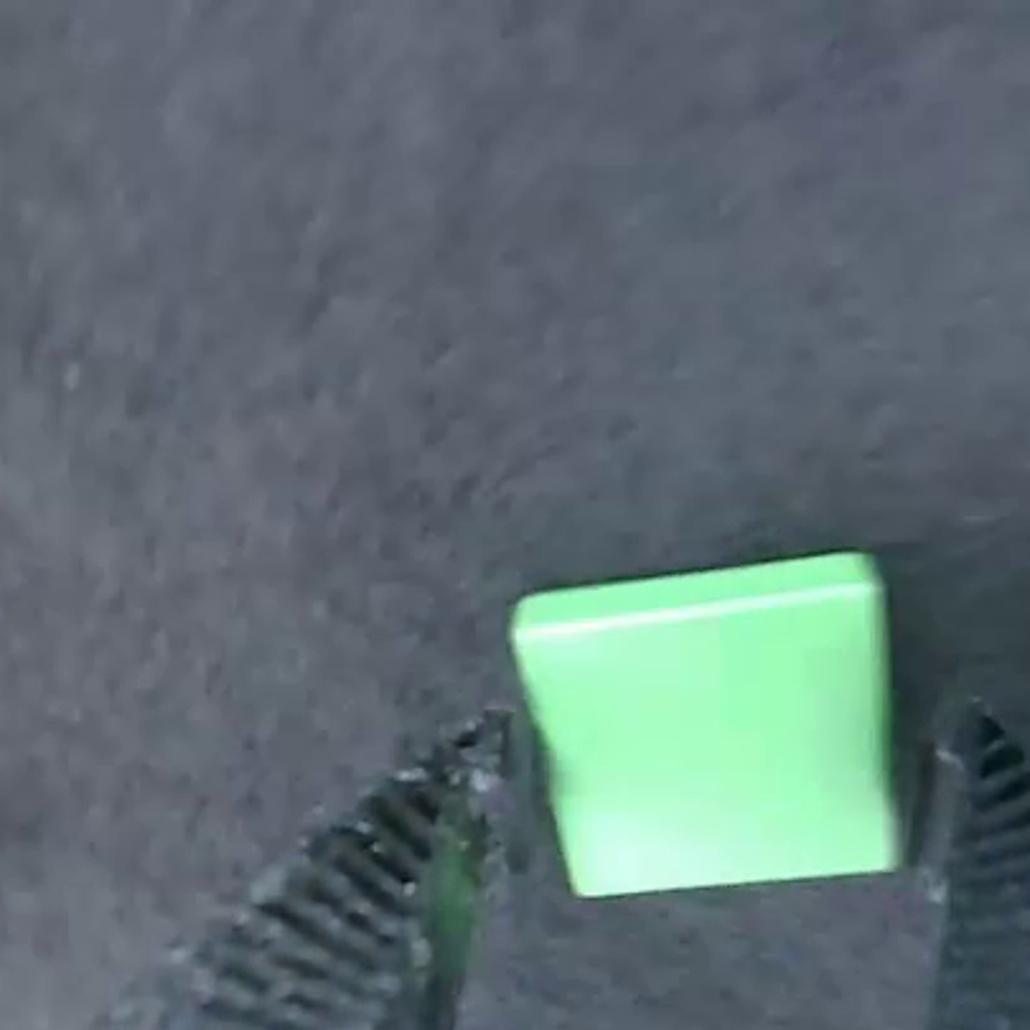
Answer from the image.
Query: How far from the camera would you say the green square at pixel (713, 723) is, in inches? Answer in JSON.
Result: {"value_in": 4.7}
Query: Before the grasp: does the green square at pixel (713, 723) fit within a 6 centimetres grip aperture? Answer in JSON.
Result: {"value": true}
